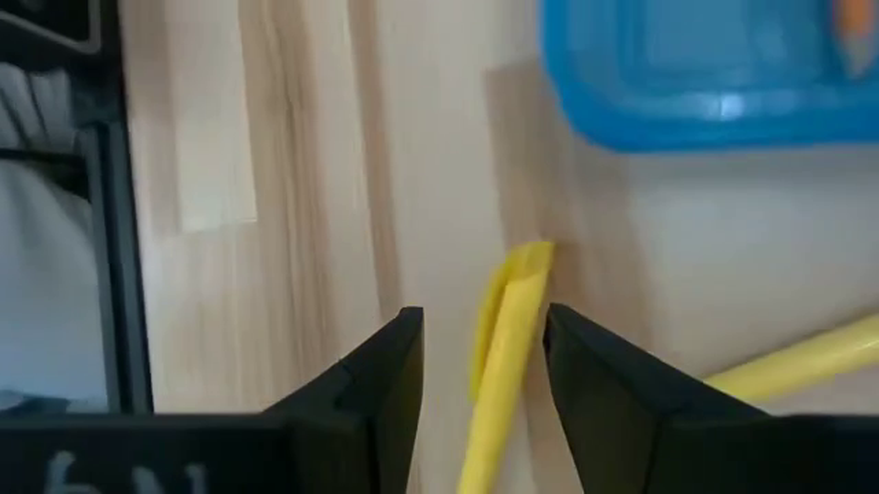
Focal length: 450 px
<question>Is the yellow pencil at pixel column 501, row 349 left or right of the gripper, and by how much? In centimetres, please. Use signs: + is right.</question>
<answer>0.6</answer>
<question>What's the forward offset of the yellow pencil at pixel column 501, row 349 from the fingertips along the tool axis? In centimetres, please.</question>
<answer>1.0</answer>
